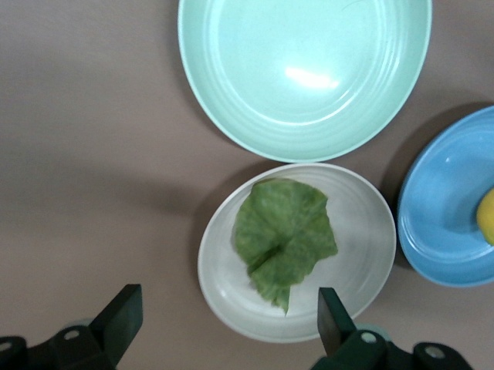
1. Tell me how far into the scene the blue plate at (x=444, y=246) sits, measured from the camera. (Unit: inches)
13.2 in
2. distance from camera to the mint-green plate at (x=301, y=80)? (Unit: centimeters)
25.5 cm
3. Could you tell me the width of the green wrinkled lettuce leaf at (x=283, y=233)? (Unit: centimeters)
9.4 cm
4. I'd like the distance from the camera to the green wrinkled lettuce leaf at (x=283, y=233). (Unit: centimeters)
26.9 cm
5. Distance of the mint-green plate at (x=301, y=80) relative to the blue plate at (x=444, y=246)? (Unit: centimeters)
24.9 cm
